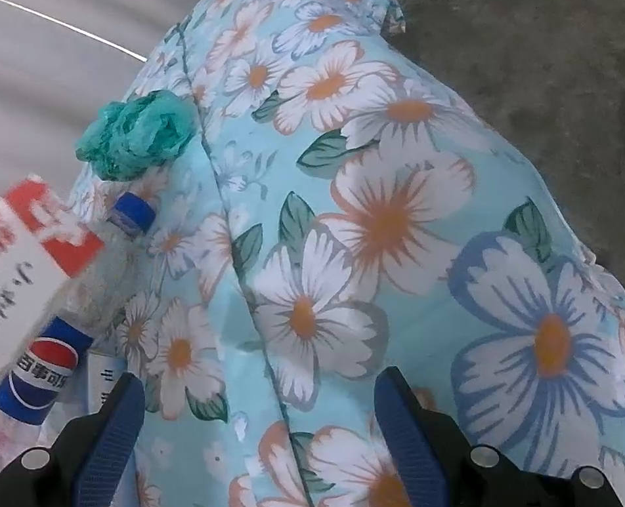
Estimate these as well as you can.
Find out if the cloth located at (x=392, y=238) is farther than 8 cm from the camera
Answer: yes
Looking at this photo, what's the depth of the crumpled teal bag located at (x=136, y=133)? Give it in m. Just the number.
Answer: 0.238
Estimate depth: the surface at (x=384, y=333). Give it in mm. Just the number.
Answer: 138
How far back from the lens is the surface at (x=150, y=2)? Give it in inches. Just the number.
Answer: 34.4
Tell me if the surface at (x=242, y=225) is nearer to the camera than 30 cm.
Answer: yes
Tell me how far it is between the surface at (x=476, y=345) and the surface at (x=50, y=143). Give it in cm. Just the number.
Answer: 128.1
